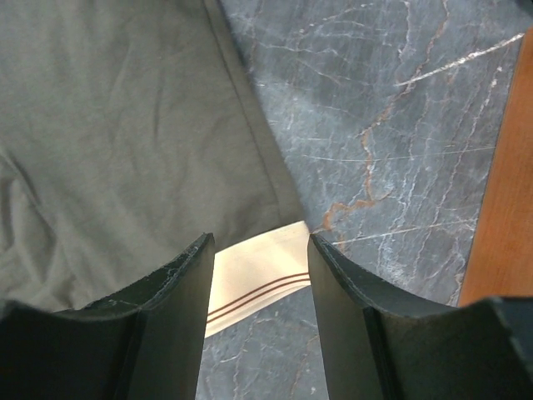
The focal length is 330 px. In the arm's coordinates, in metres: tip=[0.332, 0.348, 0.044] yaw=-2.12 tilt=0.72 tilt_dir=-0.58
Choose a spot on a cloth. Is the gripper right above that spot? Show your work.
Cloth: pixel (137, 143)
Spot straight below the gripper: (260, 232)
Offset right in the image ~ -0.065 m
Offset up in the image ~ 0.048 m
Image right, in the arm's axes = (cos(yaw), sin(yaw)) = (cos(-2.12), sin(-2.12)) = (-0.522, -0.853)
Image up, in the arm's axes = (-sin(yaw), cos(yaw)) = (0.853, -0.522)
Move = offset right * image right + offset up * image up = -0.065 * (-0.522, -0.853) + 0.048 * (0.853, -0.522) = (0.075, 0.030) m
New position = tip + move = (0.332, 0.348) + (0.075, 0.030) = (0.407, 0.378) m
Length of the move = sqrt(0.075**2 + 0.030**2) = 0.081 m
Lined up (within 0.02 m)? 0.081 >= 0.02, so no
